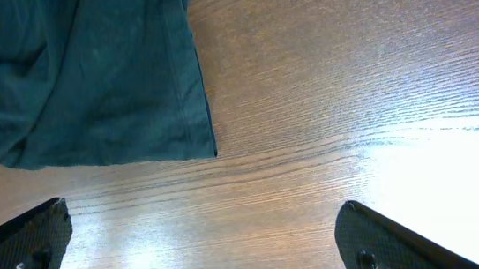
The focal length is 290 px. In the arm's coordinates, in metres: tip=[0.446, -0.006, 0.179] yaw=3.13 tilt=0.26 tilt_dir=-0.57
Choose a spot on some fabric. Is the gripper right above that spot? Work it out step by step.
Fabric: at (77, 93)
Going straight down, the gripper lands at: (247, 90)
Gap right in the image ≈ -0.184 m
Gap up in the image ≈ -0.013 m
Image right, in the arm's axes = (cos(yaw), sin(yaw)) = (cos(3.13), sin(3.13)) = (-1.000, 0.012)
Image up, in the arm's axes = (-sin(yaw), cos(yaw)) = (-0.012, -1.000)
Move = gap right * image right + gap up * image up = -0.184 * (-1.000, 0.012) + (-0.013) * (-0.012, -1.000) = (0.184, 0.011) m
New position = tip + move = (0.446, -0.006) + (0.184, 0.011) = (0.630, 0.005) m
Length of the move = sqrt(0.184^2 + 0.011^2) = 0.184 m
Lined up (within 0.02 m)? 0.184 >= 0.02, so no
